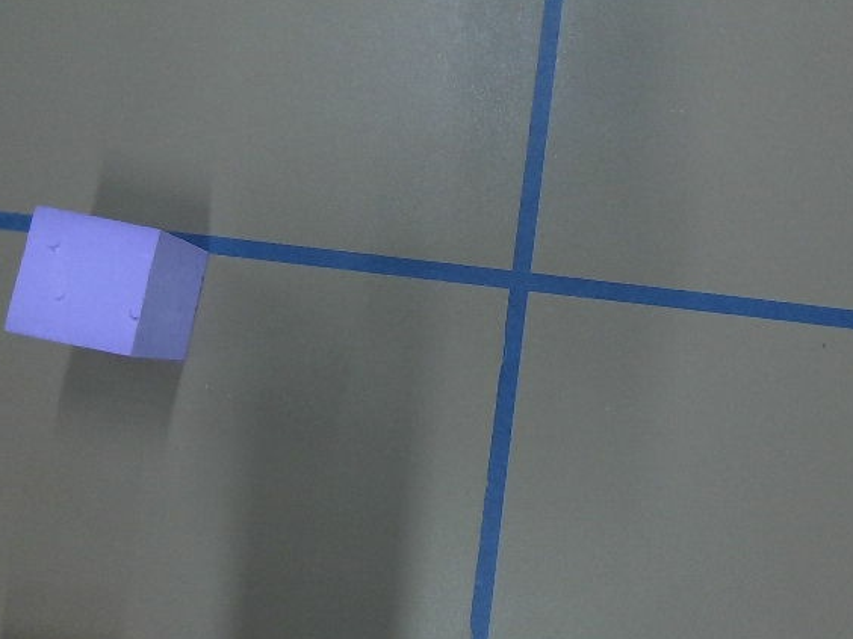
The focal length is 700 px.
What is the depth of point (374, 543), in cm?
36.5
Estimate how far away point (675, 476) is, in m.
0.366
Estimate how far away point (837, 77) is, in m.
0.387
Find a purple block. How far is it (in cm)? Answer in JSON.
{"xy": [108, 286], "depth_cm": 32.0}
